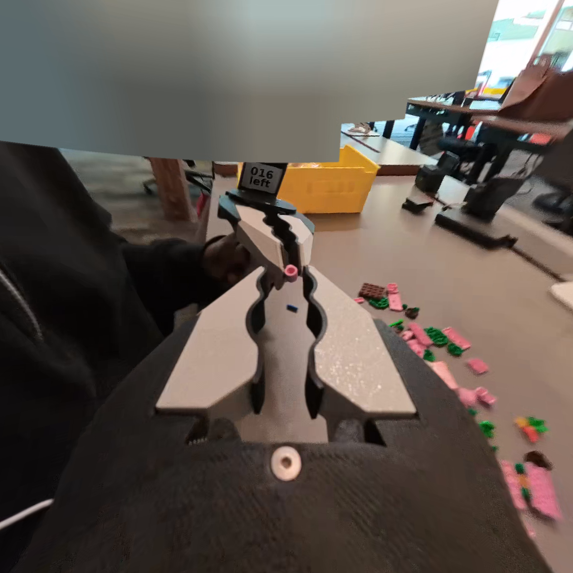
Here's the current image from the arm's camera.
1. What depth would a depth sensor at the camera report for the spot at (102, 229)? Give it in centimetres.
~25.2 centimeters
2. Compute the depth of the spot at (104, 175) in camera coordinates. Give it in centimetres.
~278.7 centimeters
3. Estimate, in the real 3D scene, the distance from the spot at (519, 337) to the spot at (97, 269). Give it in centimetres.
~47.1 centimeters
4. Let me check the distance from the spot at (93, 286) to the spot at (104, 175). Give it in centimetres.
~341.5 centimeters
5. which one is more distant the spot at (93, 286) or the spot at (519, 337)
The spot at (519, 337)
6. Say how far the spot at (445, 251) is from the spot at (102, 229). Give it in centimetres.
~53.3 centimeters
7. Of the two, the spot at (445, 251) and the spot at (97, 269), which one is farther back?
The spot at (445, 251)
